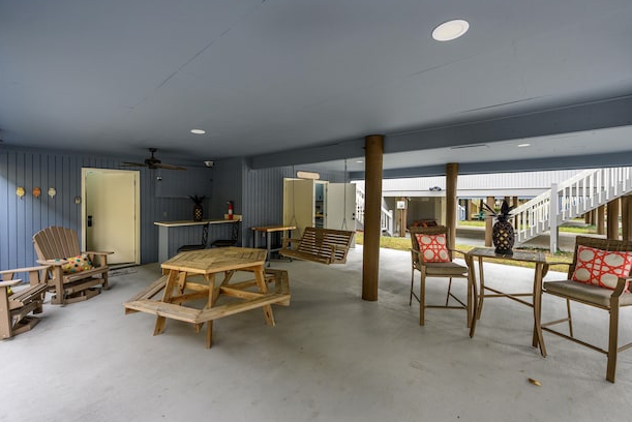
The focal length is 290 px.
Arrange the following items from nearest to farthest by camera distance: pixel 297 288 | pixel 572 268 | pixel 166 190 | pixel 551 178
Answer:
pixel 572 268 → pixel 297 288 → pixel 166 190 → pixel 551 178

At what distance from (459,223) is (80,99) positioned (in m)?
18.8

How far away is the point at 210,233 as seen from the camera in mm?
6606

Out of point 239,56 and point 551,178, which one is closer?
point 239,56

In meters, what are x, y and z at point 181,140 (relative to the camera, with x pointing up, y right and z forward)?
(1.19, -2.25, 4.75)

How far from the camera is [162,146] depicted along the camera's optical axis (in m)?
5.23

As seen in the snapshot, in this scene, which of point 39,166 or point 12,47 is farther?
point 39,166

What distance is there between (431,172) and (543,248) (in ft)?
16.0

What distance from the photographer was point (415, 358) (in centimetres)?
264

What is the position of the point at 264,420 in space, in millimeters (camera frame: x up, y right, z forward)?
(-1358, -337, 1863)

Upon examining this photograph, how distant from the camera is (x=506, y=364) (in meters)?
2.56

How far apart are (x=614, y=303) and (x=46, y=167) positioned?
8.14m

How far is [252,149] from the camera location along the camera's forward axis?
5636 millimetres

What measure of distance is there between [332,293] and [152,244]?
175 inches

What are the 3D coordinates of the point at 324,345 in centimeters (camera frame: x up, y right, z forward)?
(-133, 8, 283)

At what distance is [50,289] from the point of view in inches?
152

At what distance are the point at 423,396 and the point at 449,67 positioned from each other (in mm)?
2429

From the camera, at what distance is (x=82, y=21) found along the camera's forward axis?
1.55m

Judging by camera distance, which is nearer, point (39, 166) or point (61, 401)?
point (61, 401)

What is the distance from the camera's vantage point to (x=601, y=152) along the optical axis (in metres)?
5.68

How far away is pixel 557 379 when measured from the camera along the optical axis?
7.76 ft

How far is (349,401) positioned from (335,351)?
689mm

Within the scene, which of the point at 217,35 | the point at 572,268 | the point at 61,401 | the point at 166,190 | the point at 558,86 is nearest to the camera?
the point at 217,35
